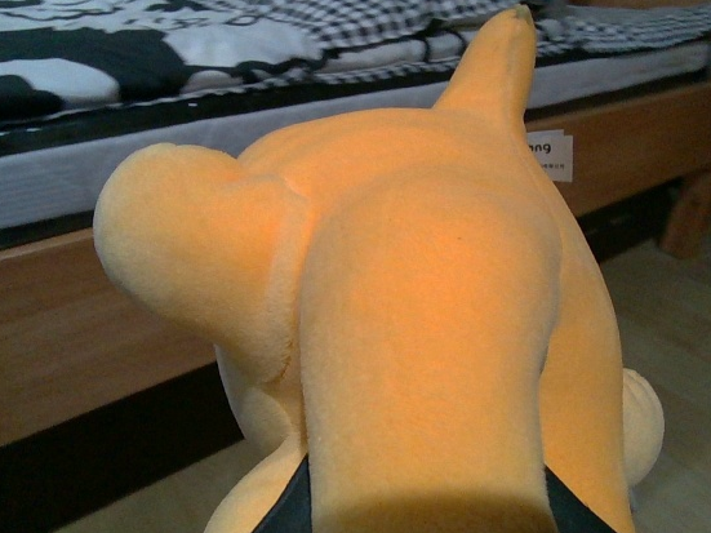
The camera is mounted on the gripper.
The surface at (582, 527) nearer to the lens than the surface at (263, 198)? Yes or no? yes
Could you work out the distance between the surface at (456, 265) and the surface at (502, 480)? 2.8 cm
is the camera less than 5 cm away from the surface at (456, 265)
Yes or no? no
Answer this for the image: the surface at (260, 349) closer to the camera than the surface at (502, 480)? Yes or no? no
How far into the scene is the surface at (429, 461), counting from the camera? 6.0 cm
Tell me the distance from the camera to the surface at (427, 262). 7.1 cm
